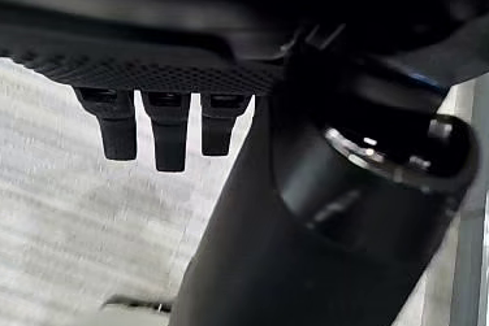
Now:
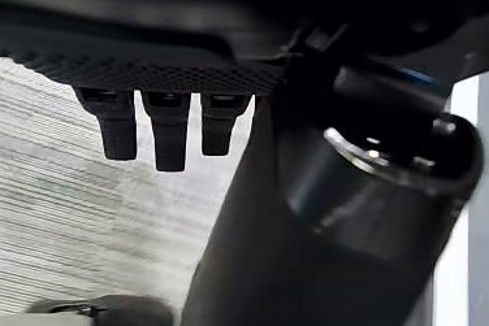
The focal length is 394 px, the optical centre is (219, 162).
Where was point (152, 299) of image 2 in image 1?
hidden
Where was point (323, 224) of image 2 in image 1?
on the gripper
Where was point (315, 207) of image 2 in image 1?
on the gripper
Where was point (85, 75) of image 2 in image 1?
on the gripper
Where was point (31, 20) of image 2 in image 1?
on the gripper
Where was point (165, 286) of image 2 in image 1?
hidden
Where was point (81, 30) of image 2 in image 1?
on the gripper
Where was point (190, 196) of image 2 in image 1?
hidden
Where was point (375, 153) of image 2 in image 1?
on the gripper
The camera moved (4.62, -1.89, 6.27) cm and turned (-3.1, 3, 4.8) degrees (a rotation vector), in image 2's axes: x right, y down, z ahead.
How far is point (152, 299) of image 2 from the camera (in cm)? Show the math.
Same point in image 1: hidden, so can't triangulate
Depth by eye ~ 55.5 cm
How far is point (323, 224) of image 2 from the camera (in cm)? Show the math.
Same point in image 1: it moves with the camera, so can't triangulate
Depth by eye ~ 6.9 cm
